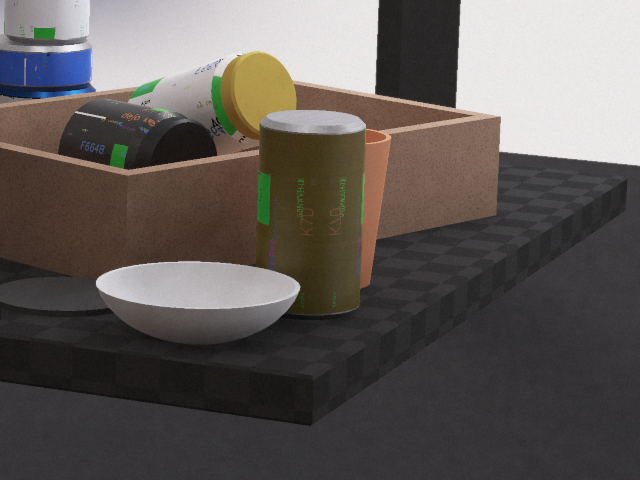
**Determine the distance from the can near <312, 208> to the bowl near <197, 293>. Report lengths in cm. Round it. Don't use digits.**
nine centimetres

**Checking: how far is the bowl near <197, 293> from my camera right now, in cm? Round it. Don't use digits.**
one hundred fifty-nine centimetres

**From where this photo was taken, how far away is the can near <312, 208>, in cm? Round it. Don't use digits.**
one hundred fifty-seven centimetres

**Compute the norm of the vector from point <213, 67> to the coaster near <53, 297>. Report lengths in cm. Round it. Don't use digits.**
thirty-two centimetres

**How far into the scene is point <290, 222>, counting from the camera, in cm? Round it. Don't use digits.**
one hundred fifty-seven centimetres

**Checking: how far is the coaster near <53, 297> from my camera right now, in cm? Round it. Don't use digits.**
one hundred sixty-one centimetres

